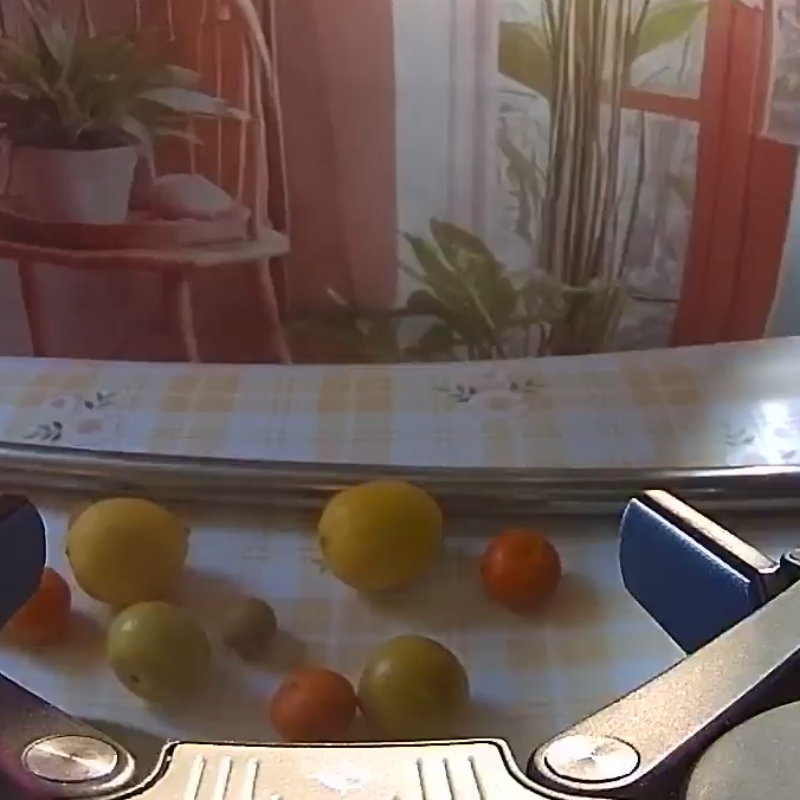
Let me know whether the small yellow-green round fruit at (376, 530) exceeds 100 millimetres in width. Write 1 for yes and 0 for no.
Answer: 0
